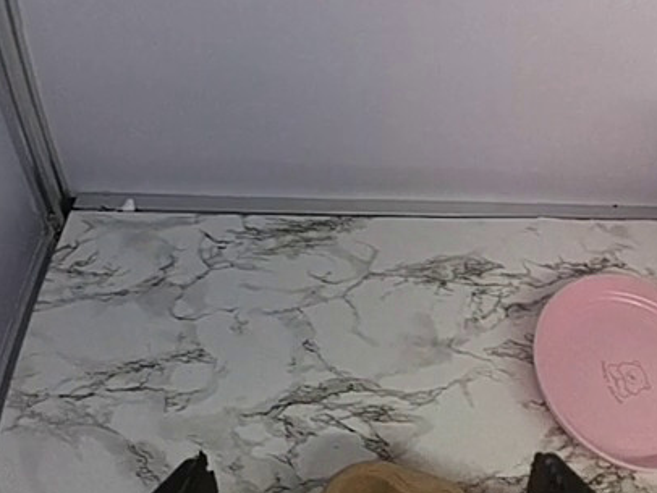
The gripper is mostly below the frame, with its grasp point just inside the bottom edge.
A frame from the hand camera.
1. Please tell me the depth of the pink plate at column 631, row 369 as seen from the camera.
approx. 429 mm
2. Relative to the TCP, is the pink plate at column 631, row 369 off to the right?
yes
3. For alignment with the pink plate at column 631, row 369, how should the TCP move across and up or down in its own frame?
right by 233 mm, then down by 225 mm
